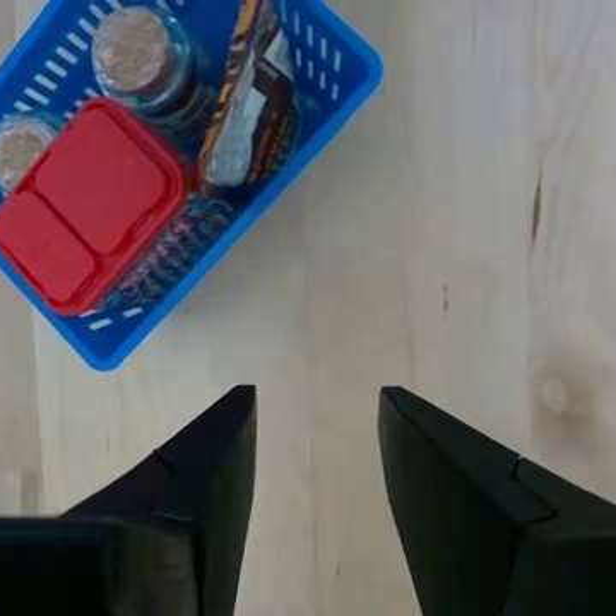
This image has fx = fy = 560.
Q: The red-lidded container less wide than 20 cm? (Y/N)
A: Y
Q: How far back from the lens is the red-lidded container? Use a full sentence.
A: Along the camera's viewing axis, the red-lidded container is 17.9 cm out.
